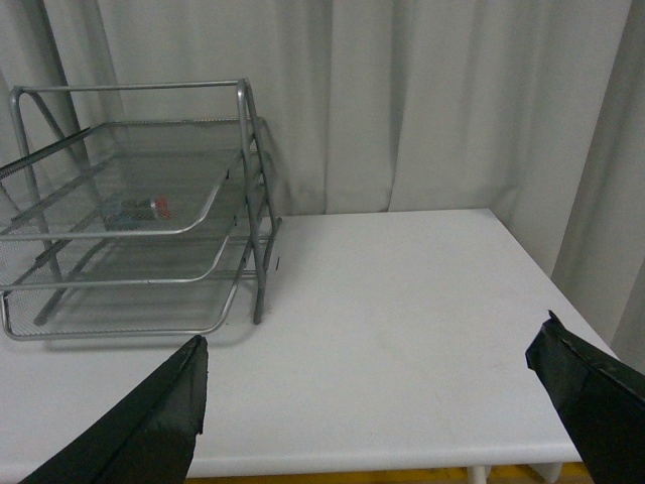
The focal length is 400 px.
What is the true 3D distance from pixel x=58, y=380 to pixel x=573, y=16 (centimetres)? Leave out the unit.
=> 80.5
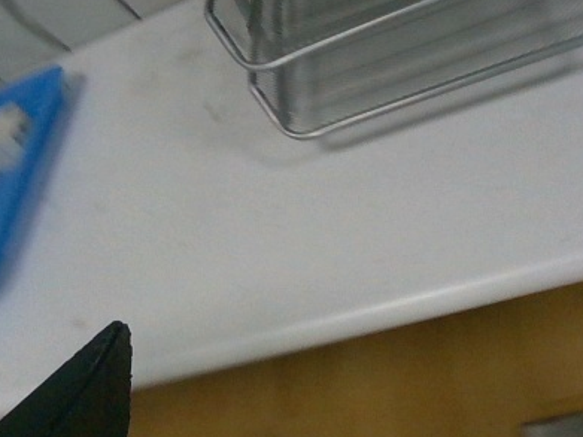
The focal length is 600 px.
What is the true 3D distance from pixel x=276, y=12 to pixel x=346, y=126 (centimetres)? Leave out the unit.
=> 11.8
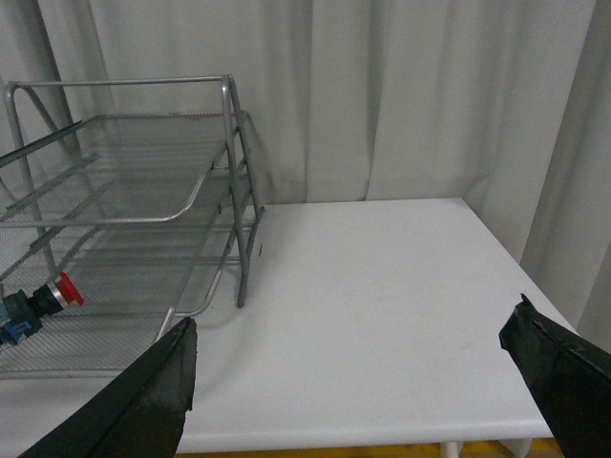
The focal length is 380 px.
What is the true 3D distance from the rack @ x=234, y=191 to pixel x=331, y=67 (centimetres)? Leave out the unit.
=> 27.8
